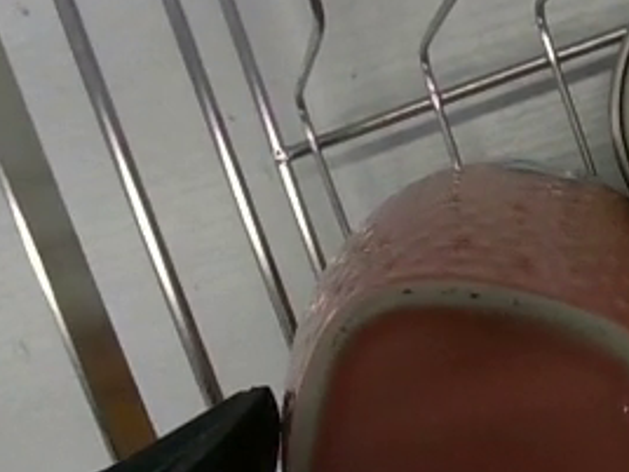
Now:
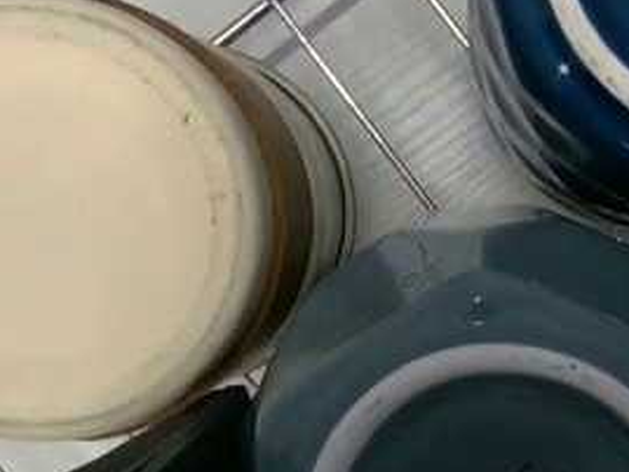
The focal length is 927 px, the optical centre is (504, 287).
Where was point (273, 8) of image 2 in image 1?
out of view
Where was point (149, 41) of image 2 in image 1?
out of view
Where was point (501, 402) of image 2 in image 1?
out of view
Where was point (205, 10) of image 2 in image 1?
out of view
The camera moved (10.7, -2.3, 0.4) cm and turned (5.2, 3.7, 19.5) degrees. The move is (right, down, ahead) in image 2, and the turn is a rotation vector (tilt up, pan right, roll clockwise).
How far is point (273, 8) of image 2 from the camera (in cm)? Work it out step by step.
Match in image 1: out of view, so can't triangulate
Estimated depth ~ 23.9 cm
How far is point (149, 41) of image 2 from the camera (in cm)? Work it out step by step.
Match in image 1: out of view, so can't triangulate
Estimated depth ~ 12.8 cm
